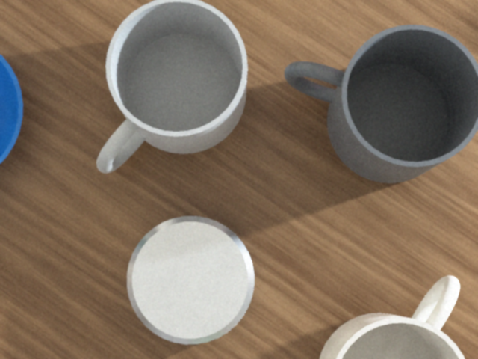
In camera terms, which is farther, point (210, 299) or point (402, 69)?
point (402, 69)

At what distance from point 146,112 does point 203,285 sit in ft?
0.433

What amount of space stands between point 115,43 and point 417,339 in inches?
11.28

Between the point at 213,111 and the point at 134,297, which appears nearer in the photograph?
the point at 134,297

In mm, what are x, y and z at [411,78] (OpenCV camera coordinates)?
(123, -71, 681)

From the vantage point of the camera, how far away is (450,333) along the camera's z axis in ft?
2.185

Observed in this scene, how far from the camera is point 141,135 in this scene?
0.655 m

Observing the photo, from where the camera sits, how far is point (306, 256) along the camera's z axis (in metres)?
0.671

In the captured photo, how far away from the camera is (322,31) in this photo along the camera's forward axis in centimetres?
68.8

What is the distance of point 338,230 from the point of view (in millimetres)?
673

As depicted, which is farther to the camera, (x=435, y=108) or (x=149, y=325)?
(x=435, y=108)

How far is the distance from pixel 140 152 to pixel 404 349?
22.9cm

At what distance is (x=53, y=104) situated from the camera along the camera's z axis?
2.239ft

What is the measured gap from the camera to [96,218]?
674mm

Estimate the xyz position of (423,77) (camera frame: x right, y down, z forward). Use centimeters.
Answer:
(13.1, -7.2, 68.1)

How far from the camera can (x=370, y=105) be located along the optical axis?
67.9 cm

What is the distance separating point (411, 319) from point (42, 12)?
33.8 cm

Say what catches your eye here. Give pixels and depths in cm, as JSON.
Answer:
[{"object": "mug", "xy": [174, 79], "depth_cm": 68.0}]
